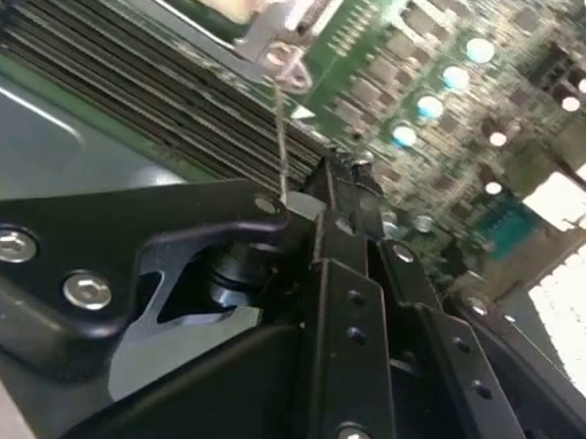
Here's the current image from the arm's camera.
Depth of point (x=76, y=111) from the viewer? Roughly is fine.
Around 211 millimetres
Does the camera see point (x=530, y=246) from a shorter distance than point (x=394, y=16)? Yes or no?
No
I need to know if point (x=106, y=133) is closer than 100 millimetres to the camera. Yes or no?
No
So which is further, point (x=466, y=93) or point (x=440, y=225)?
Point (x=440, y=225)
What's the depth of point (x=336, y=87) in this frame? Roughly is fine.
Around 202 millimetres
